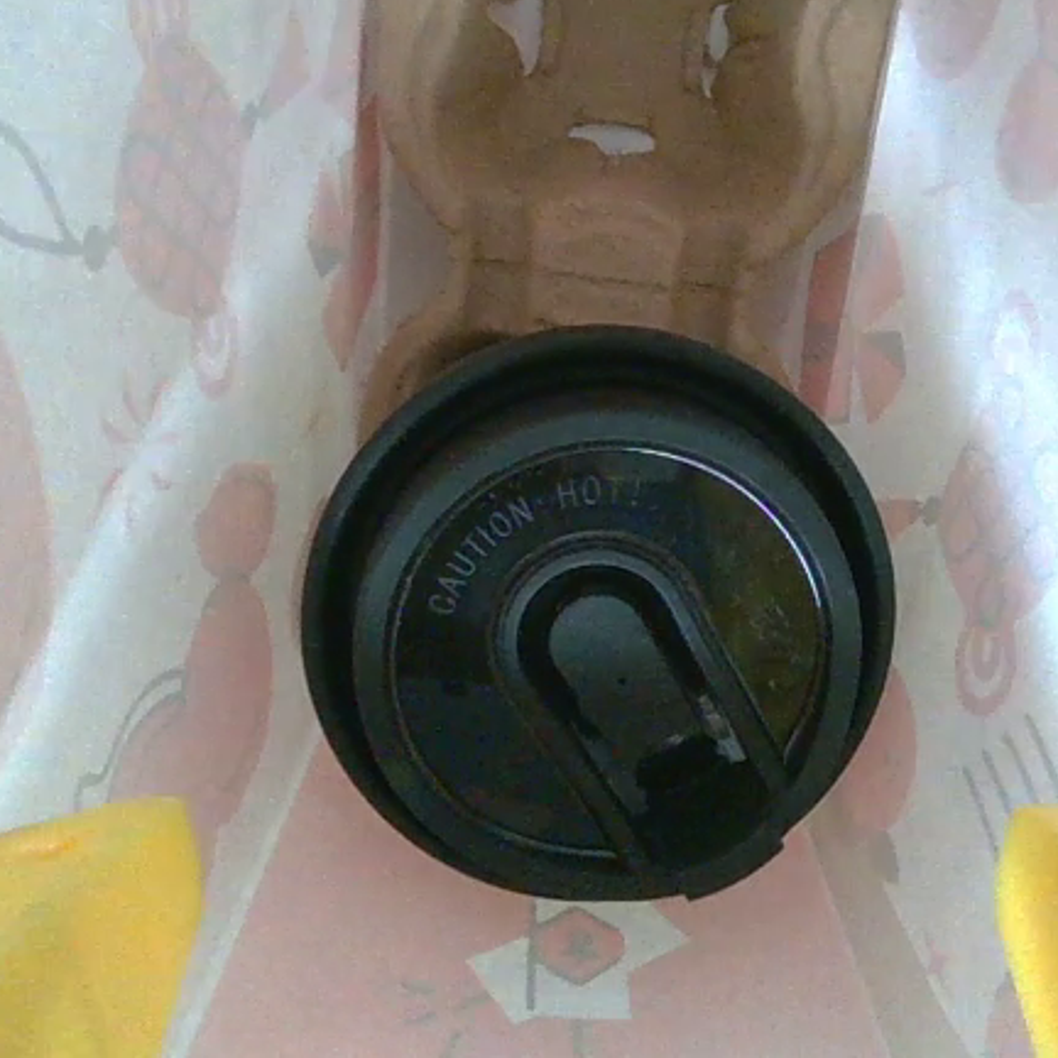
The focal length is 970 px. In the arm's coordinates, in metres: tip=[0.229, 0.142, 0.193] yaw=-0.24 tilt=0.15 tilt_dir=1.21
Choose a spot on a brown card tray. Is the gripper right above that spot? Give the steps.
Brown card tray: at (630, 104)
Where the gripper would land: (595, 666)
Gap right in the picture: about 0.010 m
Gap up in the picture: about 0.083 m
Picture right, in the arm's axes = (cos(yaw), sin(yaw)) = (cos(-0.24), sin(-0.24)) = (0.971, -0.238)
Picture up, in the arm's axes = (-sin(yaw), cos(yaw)) = (0.238, 0.971)
Move = gap right * picture right + gap up * picture up = 0.010 * (0.971, -0.238) + 0.083 * (0.238, 0.971) = (0.029, 0.078) m
New position = tip + move = (0.229, 0.142) + (0.029, 0.078) = (0.258, 0.220) m
Distance to move = sqrt(0.029^2 + 0.078^2) = 0.083 m
Lined up (within 0.02 m)? 0.083 >= 0.02, so no
